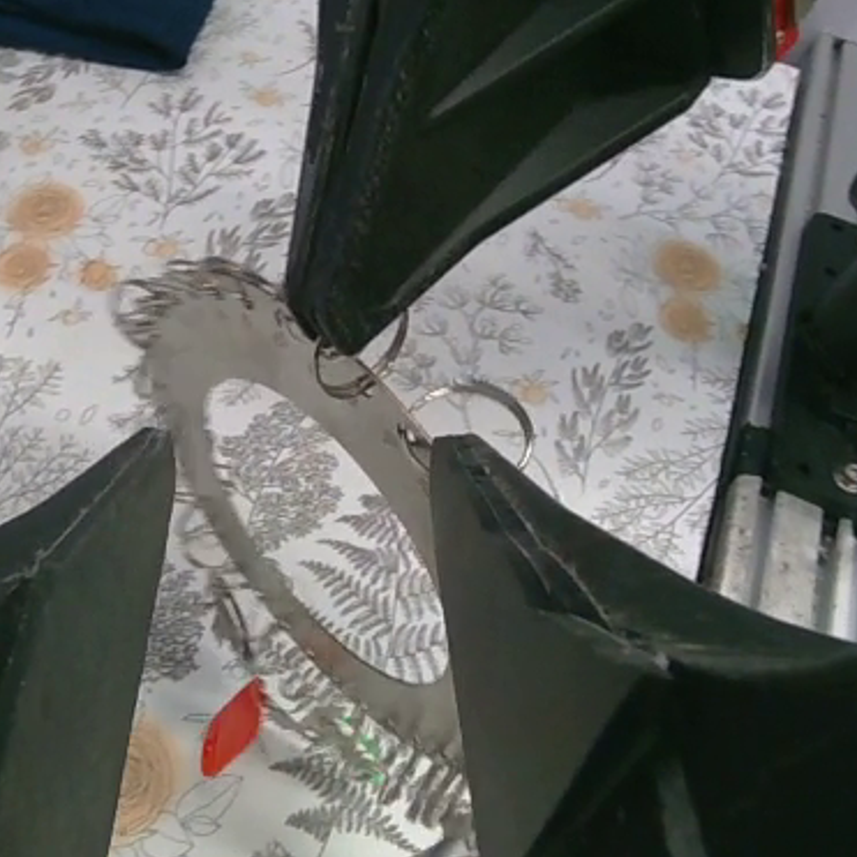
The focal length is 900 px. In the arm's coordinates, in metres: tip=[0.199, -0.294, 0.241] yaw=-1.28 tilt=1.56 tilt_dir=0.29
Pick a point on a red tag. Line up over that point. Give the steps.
Red tag: pixel (234, 726)
Spot straight below the gripper: (242, 788)
Error right in the image ≈ -0.004 m
Error up in the image ≈ 0.021 m
Image right, in the arm's axes = (cos(yaw), sin(yaw)) = (cos(-1.28), sin(-1.28)) = (0.287, -0.958)
Image up, in the arm's axes = (-sin(yaw), cos(yaw)) = (0.958, 0.287)
Move = error right * image right + error up * image up = -0.004 * (0.287, -0.958) + 0.021 * (0.958, 0.287) = (0.019, 0.010) m
Target = tip + move = (0.199, -0.294) + (0.019, 0.010) = (0.218, -0.284) m
Length of the move = sqrt(0.019^2 + 0.010^2) = 0.021 m
Already lined up (within 0.02 m)? 0.021 >= 0.02, so no
